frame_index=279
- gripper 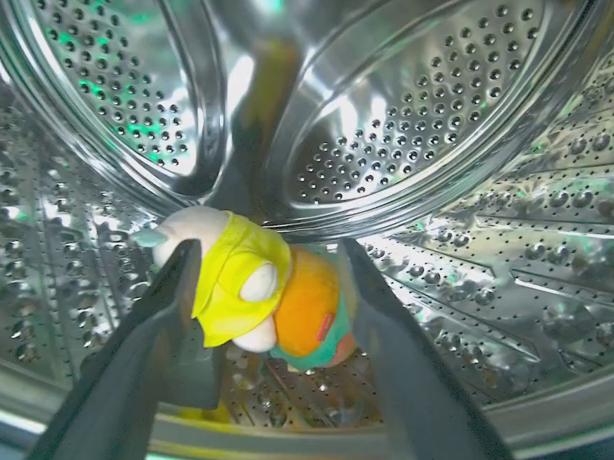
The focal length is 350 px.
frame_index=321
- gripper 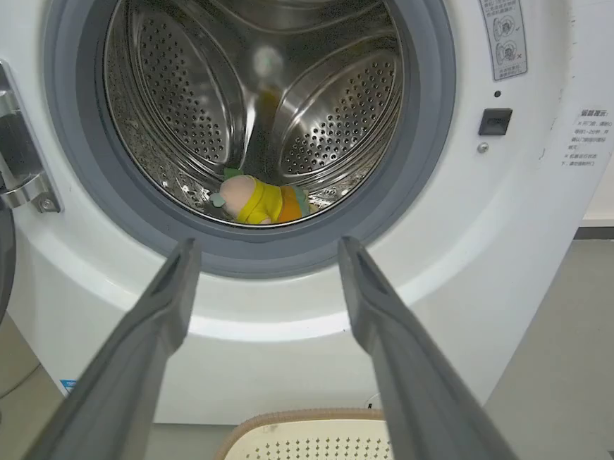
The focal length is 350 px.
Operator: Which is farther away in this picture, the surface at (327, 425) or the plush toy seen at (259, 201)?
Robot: The plush toy seen at (259, 201)
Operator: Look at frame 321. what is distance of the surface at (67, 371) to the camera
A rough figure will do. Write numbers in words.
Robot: Forty-four centimetres
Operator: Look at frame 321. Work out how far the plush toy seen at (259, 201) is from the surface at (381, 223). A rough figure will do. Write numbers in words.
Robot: Twenty-two centimetres
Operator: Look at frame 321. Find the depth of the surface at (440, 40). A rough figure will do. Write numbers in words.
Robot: Twenty-six centimetres
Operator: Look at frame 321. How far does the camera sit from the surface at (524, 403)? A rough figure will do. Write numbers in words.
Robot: Sixty centimetres
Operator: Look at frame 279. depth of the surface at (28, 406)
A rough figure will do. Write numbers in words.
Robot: Thirteen centimetres
